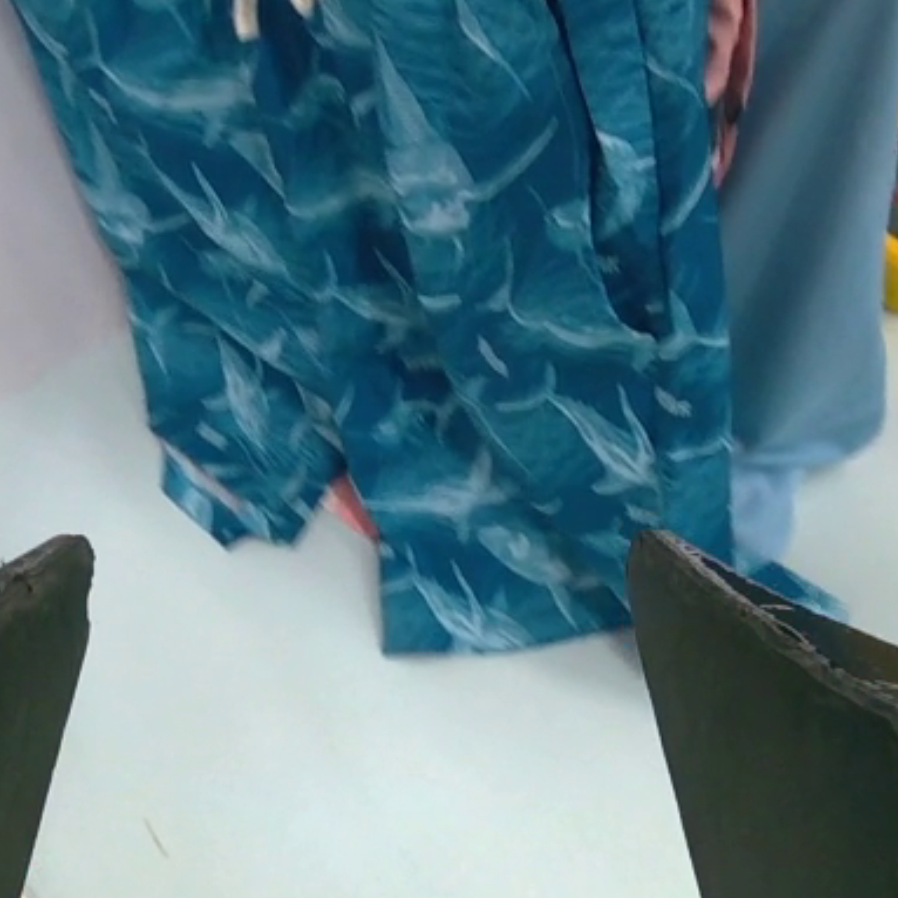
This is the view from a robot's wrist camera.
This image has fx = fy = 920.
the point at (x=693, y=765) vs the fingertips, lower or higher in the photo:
lower
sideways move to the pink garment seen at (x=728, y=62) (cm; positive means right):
13.7
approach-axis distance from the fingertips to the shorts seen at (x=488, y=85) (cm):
23.3
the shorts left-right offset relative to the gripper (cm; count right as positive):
4.7
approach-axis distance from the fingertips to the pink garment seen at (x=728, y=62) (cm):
24.5
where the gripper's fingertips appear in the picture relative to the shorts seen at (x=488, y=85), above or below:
below
